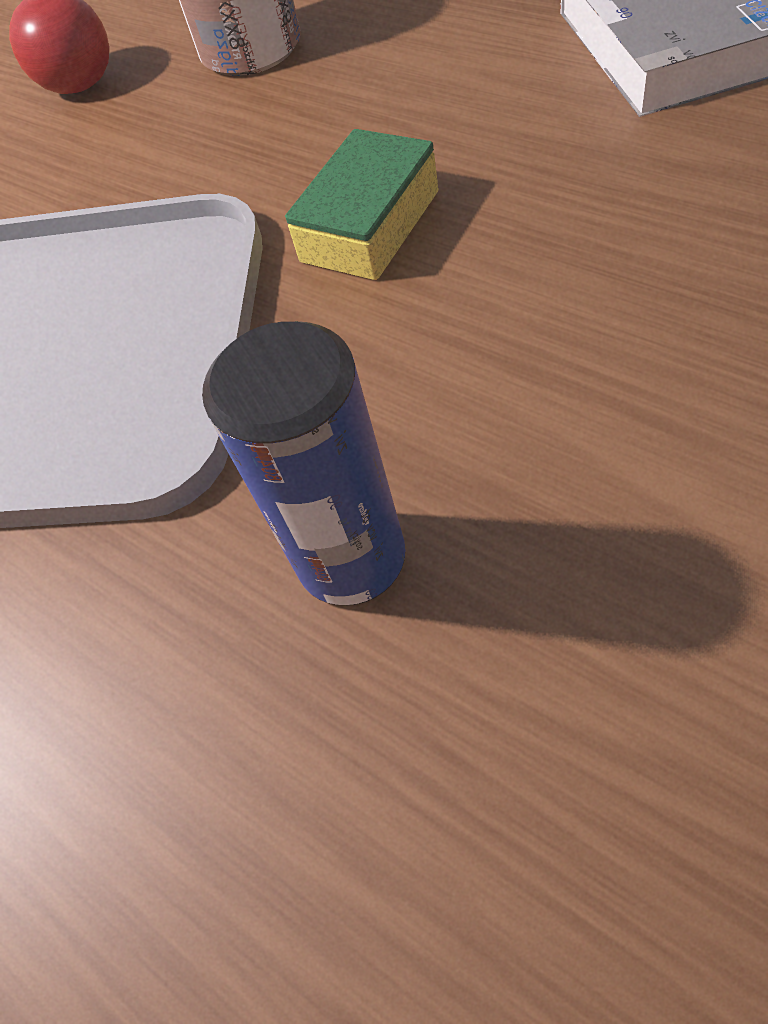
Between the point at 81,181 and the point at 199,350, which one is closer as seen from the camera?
the point at 199,350

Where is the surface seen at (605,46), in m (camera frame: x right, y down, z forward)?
(0.153, -0.321, 0.537)

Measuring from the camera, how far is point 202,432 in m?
0.42

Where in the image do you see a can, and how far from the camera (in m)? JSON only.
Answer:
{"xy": [309, 456], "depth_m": 0.259}

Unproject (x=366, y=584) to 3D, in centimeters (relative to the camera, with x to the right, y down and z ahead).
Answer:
(-0.8, 3.2, 34.2)

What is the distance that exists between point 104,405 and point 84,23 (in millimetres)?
357

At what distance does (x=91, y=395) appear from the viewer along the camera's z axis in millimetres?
454

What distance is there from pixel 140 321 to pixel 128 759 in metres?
0.27

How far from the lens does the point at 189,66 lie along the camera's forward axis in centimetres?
64.0

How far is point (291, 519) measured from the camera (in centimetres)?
29.2

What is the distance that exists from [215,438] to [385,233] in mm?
163

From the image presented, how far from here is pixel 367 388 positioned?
42.7 cm

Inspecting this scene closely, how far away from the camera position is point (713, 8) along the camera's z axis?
20.11 inches

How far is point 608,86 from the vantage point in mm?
535

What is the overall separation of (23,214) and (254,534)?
0.35m

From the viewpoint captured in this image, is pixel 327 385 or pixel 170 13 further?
pixel 170 13

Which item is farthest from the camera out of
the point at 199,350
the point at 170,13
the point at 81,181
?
the point at 170,13

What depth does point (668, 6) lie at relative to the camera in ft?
1.71
